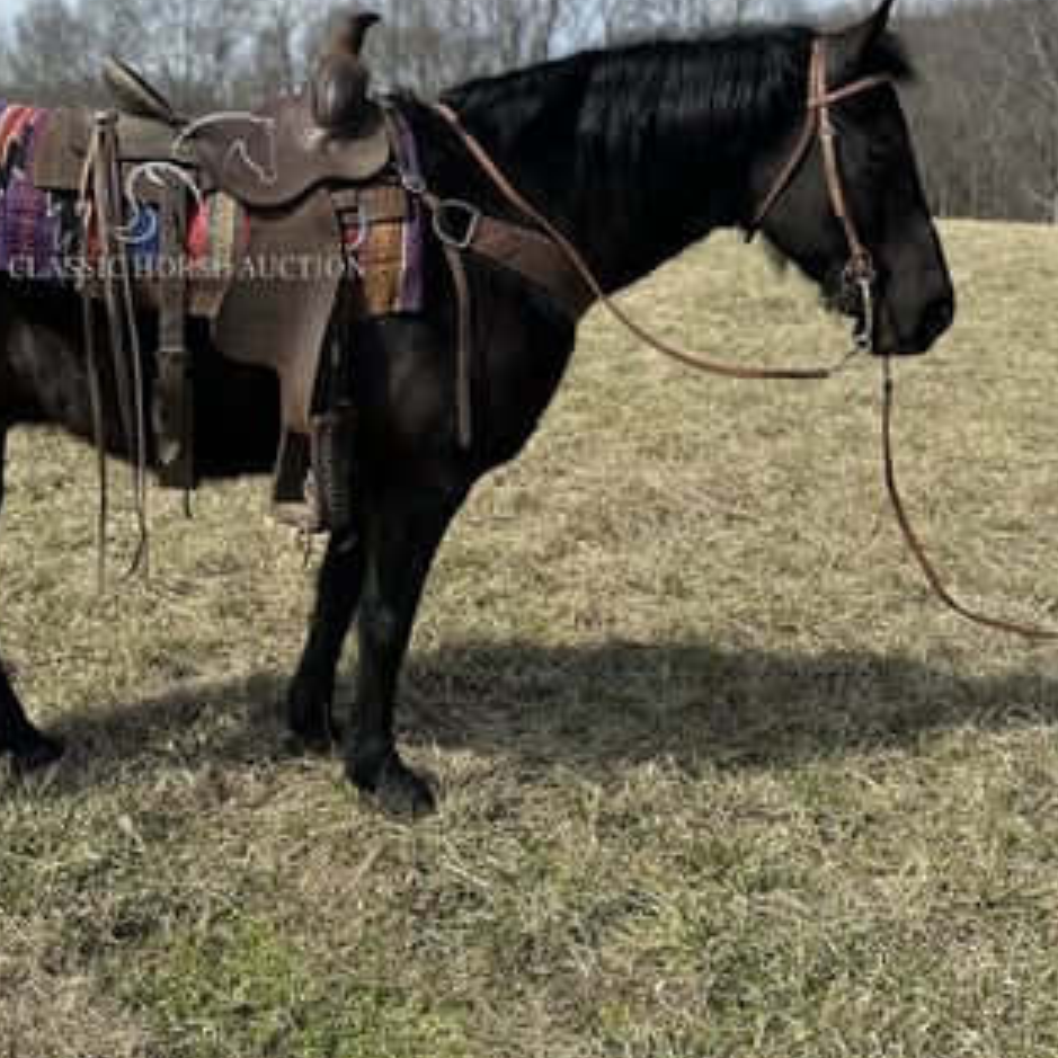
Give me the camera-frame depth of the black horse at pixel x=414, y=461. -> About 291 centimeters
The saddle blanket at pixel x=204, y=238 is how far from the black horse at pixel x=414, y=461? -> About 62 centimeters
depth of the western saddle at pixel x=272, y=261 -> About 279 centimeters
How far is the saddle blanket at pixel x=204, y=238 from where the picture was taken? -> About 278 centimeters
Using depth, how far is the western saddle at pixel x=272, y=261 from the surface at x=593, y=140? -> About 75 centimeters
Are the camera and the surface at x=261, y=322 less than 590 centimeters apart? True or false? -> True
